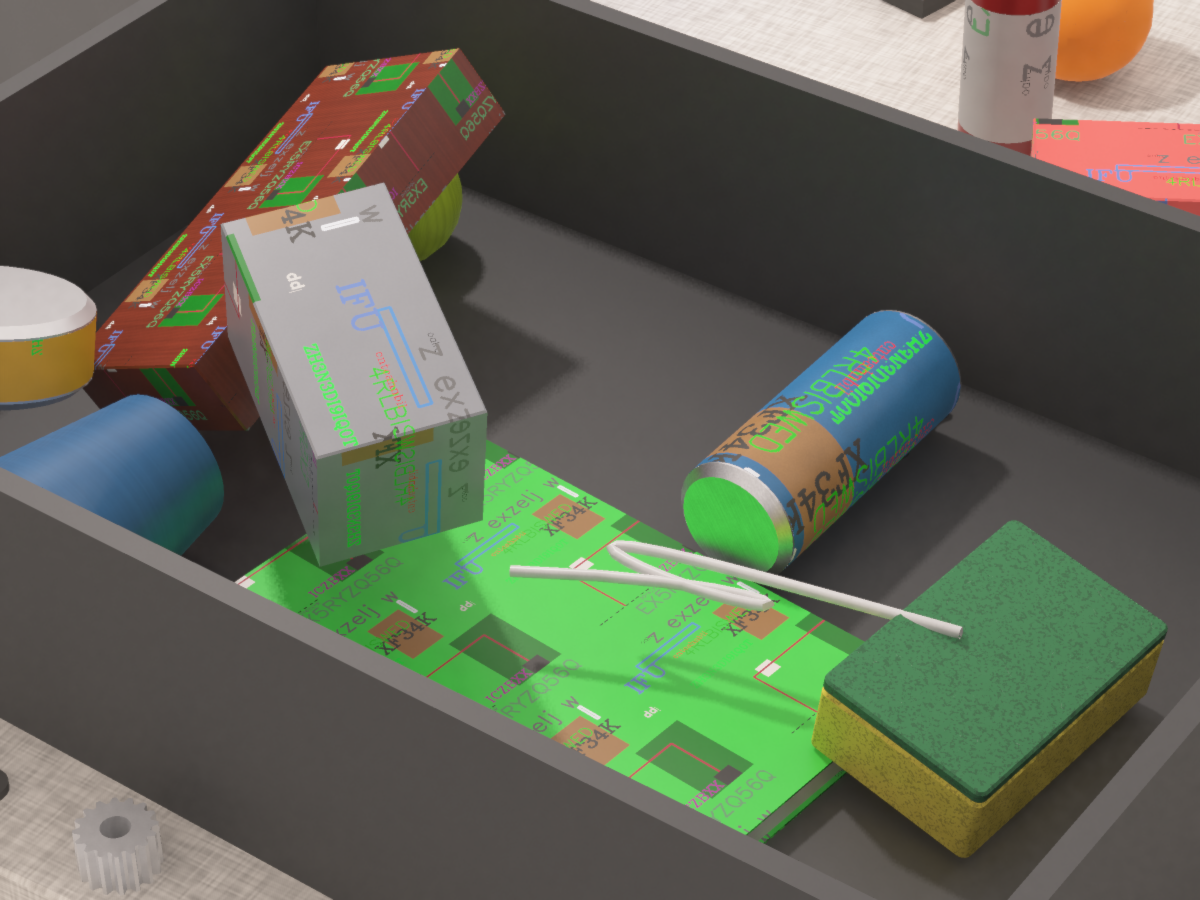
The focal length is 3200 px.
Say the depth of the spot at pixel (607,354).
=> 5 feet.
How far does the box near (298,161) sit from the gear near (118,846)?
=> 1 foot.
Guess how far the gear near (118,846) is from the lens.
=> 4 feet.
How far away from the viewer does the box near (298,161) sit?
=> 4 feet.
